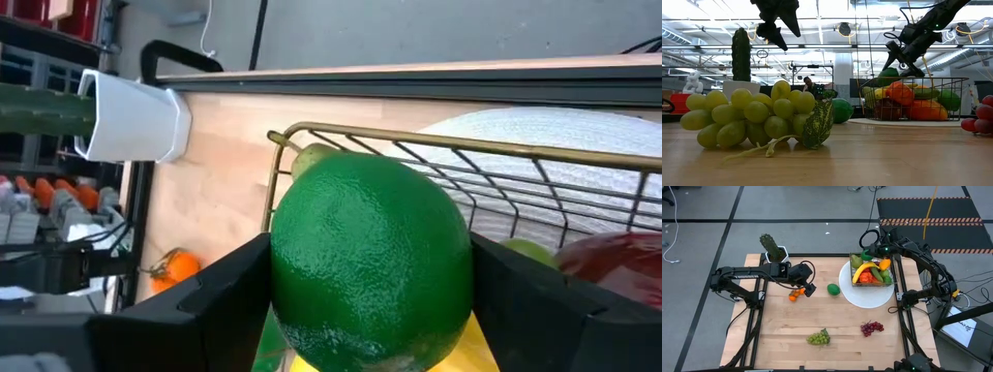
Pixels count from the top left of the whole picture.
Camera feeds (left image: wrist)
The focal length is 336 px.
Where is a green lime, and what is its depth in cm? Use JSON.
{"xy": [369, 263], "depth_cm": 7.8}
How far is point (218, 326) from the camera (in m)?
0.066
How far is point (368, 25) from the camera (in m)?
1.398
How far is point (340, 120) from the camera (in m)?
0.339
